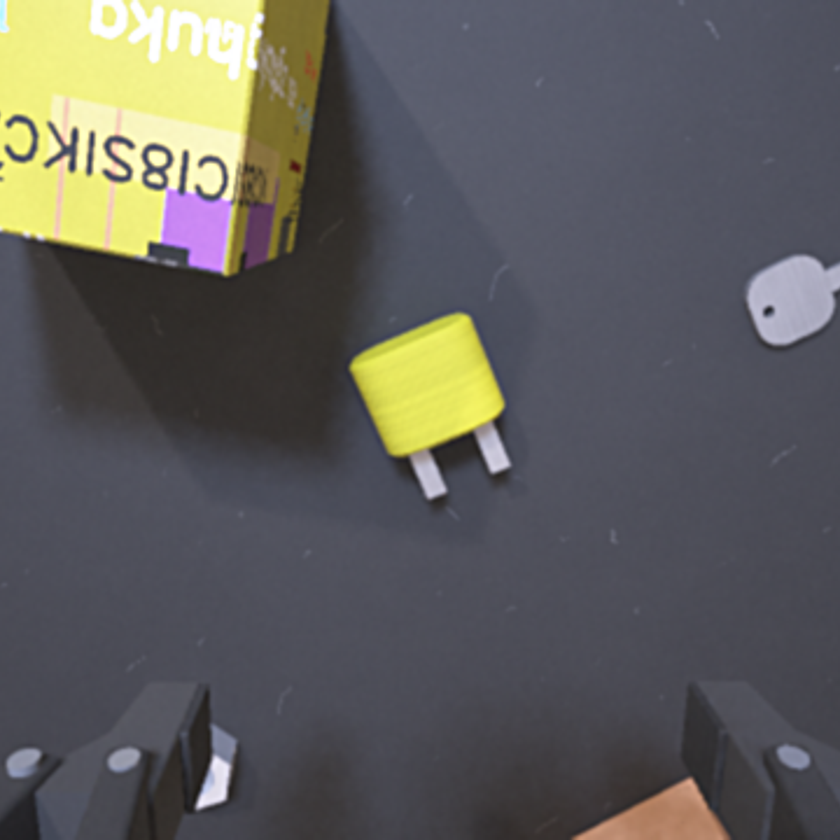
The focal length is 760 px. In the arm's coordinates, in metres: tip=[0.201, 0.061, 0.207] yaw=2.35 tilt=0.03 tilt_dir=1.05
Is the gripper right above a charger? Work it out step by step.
Charger: at (432, 395)
Going straight down, the gripper lands at: (422, 490)
Gap right in the picture ≈ 0.002 m
Gap up in the picture ≈ 0.039 m
Picture right, in the arm's axes = (cos(yaw), sin(yaw)) = (cos(2.35), sin(2.35)) = (-0.703, 0.711)
Picture up, in the arm's axes = (-sin(yaw), cos(yaw)) = (-0.711, -0.703)
Move = gap right × picture right + gap up × picture up = 0.002 × (-0.703, 0.711) + 0.039 × (-0.711, -0.703) = (-0.029, -0.026) m
New position = tip + move = (0.201, 0.061) + (-0.029, -0.026) = (0.172, 0.035) m
Distance to move = √((-0.029)² + (-0.026)²) = 0.039 m
Lined up (within 0.02 m)? 0.039 ≥ 0.02, so no
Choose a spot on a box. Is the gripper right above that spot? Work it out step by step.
Box: at (52, 117)
Going straight down, the gripper lands at: (422, 490)
Gap right in the picture ≈ -0.071 m
Gap up in the picture ≈ 0.108 m
Picture right, in the arm's axes = (cos(yaw), sin(yaw)) = (cos(2.35), sin(2.35)) = (-0.703, 0.711)
Picture up, in the arm's axes = (-sin(yaw), cos(yaw)) = (-0.711, -0.703)
Move = gap right × picture right + gap up × picture up = -0.071 × (-0.703, 0.711) + 0.108 × (-0.711, -0.703) = (-0.027, -0.126) m
New position = tip + move = (0.201, 0.061) + (-0.027, -0.126) = (0.174, -0.065) m
Distance to move = √((-0.027)² + (-0.126)²) = 0.129 m
Lined up (within 0.02 m)? 0.129 ≥ 0.02, so no
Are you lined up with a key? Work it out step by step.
Key: at (813, 288)
Going straight down, the gripper lands at: (422, 490)
Gap right in the picture ≈ 0.123 m
Gap up in the picture ≈ 0.069 m
Picture right, in the arm's axes = (cos(yaw), sin(yaw)) = (cos(2.35), sin(2.35)) = (-0.703, 0.711)
Picture up, in the arm's axes = (-sin(yaw), cos(yaw)) = (-0.711, -0.703)
Move = gap right × picture right + gap up × picture up = 0.123 × (-0.703, 0.711) + 0.069 × (-0.711, -0.703) = (-0.136, 0.039) m
New position = tip + move = (0.201, 0.061) + (-0.136, 0.039) = (0.065, 0.100) m
Distance to move = √((-0.136)² + 0.039²) = 0.141 m
Lined up (within 0.02 m)? 0.141 ≥ 0.02, so no
